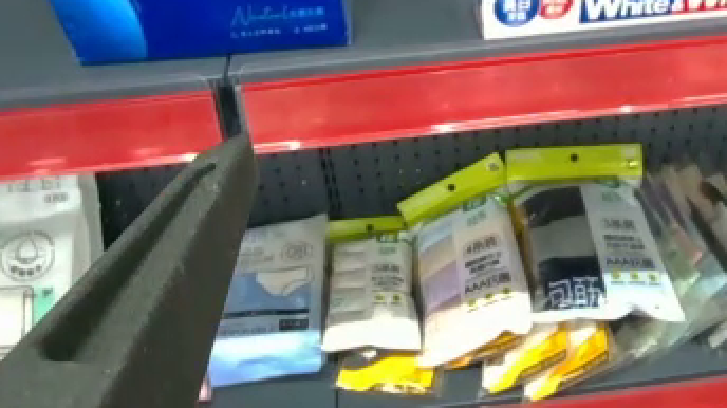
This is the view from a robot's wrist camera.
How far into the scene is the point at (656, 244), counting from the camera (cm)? roughly 68.7 cm
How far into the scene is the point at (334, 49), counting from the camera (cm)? roughly 40.8 cm
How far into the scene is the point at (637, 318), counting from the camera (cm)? roughly 64.1 cm
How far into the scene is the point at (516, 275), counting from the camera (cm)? roughly 68.4 cm
